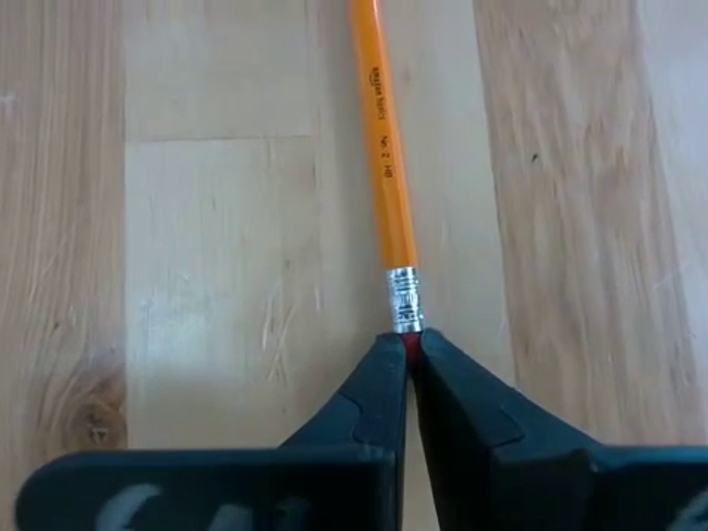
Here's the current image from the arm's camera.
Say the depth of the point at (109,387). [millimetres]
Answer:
It's 88 millimetres away.
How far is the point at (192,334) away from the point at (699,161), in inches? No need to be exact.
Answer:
Estimated: 4 inches.
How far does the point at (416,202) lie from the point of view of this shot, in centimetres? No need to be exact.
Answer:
Close to 9 centimetres.
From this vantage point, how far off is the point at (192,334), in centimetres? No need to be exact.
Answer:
Depth: 9 centimetres.
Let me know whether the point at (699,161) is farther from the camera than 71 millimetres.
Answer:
yes
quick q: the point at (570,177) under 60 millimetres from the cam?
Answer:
no
